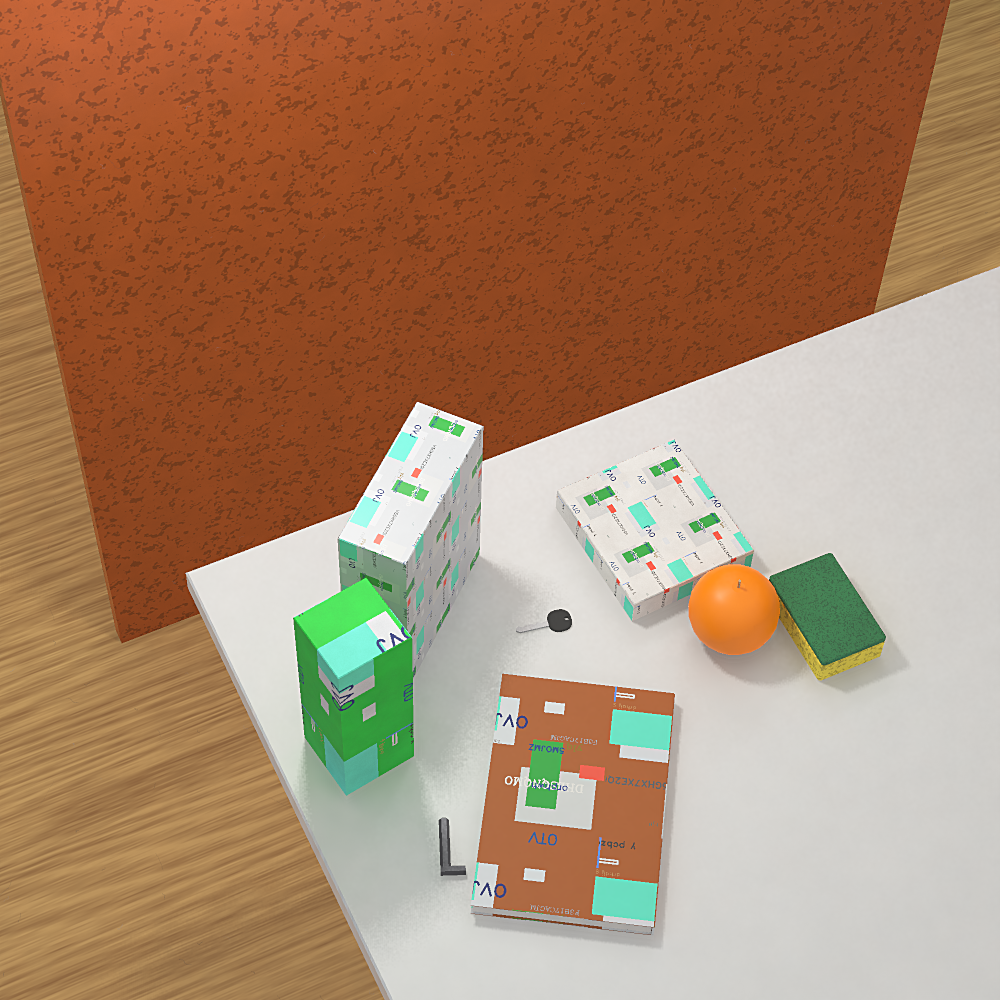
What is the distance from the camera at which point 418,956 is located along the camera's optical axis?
192.3 centimetres

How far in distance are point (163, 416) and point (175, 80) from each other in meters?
0.48

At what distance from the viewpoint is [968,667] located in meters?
2.10

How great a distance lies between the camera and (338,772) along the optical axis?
6.527 ft

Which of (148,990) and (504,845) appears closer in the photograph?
(504,845)

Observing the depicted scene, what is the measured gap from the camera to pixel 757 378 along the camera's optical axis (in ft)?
7.47

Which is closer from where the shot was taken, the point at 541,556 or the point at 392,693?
the point at 392,693

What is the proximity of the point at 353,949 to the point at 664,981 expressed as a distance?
75.4cm

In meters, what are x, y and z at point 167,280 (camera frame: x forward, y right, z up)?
(2.339, -0.335, 0.221)

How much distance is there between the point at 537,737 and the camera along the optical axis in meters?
2.02

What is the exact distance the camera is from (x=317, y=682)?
1904mm

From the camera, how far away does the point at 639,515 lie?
7.036 ft

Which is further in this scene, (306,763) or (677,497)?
(677,497)

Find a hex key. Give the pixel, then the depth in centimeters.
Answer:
(445, 851), 197.0 centimeters

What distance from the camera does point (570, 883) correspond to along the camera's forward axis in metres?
1.95

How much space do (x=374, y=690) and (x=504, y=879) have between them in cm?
20.2

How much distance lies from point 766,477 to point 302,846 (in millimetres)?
788

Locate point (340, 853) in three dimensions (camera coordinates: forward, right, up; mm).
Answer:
(1975, -136, -301)
